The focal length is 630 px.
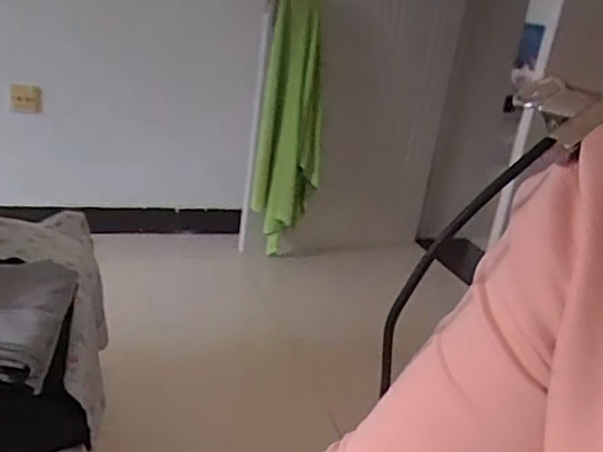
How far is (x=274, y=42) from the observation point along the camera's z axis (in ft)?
5.341

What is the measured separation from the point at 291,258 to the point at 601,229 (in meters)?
2.114

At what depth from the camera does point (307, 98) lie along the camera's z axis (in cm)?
191.8

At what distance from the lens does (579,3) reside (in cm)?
103.4

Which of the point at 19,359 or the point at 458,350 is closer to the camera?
the point at 458,350

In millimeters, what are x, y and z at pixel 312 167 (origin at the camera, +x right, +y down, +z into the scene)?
(37, -195, 2105)

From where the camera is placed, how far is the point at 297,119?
1903mm

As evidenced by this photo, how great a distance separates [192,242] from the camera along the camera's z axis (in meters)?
2.413

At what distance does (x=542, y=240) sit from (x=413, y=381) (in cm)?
10.0

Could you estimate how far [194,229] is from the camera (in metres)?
2.369

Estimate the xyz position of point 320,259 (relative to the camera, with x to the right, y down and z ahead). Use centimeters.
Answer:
(7.3, 12.9, 242.2)

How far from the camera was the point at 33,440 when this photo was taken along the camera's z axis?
69.9cm

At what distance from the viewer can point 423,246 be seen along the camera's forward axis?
2.734m

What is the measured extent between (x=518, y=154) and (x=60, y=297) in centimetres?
81.1

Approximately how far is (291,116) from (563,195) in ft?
5.414

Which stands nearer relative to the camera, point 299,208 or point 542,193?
point 542,193

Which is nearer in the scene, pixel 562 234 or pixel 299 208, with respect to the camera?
pixel 562 234

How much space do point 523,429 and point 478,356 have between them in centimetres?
3.5

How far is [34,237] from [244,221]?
3.496ft

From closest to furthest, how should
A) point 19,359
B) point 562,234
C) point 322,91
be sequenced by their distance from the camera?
1. point 562,234
2. point 19,359
3. point 322,91

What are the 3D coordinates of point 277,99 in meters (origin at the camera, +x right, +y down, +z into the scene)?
(-0.066, -0.355, 1.758)

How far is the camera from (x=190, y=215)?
7.552 feet

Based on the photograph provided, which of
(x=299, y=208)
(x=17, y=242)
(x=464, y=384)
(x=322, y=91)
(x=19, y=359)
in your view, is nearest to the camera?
(x=464, y=384)
